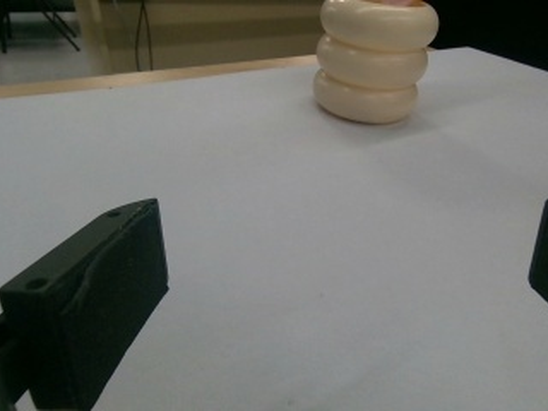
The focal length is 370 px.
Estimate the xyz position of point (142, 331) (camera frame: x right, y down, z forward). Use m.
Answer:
(-0.054, 0.053, 0.160)

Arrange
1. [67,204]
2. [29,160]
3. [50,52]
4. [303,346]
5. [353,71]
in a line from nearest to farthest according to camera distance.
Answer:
[303,346] < [67,204] < [29,160] < [353,71] < [50,52]

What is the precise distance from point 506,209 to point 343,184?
0.113 m

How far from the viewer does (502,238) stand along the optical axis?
0.707 feet

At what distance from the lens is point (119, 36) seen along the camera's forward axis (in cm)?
138.0

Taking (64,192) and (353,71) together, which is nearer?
(64,192)

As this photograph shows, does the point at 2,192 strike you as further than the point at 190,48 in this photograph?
No

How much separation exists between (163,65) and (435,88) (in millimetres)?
1268

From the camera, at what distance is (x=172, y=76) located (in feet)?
1.515

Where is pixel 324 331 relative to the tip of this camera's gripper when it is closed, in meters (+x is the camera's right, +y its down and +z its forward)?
(0.002, 0.053, 0.051)

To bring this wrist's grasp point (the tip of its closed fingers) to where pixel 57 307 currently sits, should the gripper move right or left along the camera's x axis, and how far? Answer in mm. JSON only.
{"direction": "left", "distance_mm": 53}

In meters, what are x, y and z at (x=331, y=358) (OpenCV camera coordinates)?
(0.024, 0.063, 0.151)

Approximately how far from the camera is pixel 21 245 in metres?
0.199

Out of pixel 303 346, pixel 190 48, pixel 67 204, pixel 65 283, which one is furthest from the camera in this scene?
pixel 190 48

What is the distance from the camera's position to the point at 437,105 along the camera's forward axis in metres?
0.393

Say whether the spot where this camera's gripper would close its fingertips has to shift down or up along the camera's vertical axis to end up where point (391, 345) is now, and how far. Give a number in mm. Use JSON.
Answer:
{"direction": "down", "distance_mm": 58}

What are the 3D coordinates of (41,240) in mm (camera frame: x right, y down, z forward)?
(-119, 18, 202)

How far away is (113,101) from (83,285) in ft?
1.075

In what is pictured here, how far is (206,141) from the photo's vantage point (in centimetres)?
29.8

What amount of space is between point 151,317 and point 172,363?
2.5cm

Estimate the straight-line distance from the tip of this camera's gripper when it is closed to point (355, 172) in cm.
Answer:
16.7

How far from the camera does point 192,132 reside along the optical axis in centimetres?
31.0

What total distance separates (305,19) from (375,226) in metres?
1.632

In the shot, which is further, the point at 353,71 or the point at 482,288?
the point at 353,71

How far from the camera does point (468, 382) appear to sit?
0.469 feet

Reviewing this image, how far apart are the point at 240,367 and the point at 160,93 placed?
0.301 m

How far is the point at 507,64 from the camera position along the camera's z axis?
547mm
